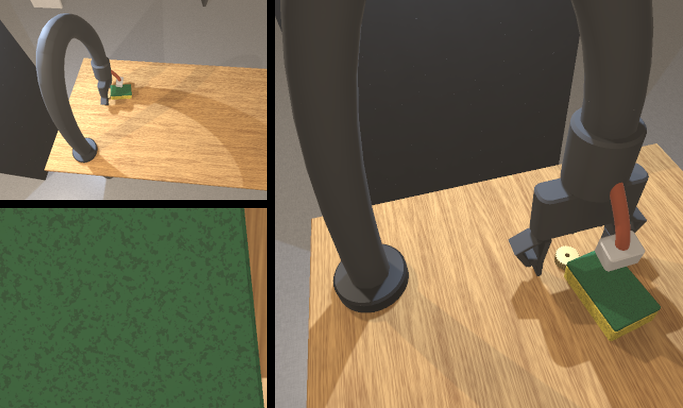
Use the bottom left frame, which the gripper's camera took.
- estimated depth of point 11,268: 5.2 cm
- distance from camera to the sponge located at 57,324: 5.3 cm
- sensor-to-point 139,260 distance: 5.4 cm
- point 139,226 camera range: 5.4 cm
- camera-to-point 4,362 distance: 5.3 cm
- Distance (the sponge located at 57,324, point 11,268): 1.1 cm
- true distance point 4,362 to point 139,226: 2.9 cm
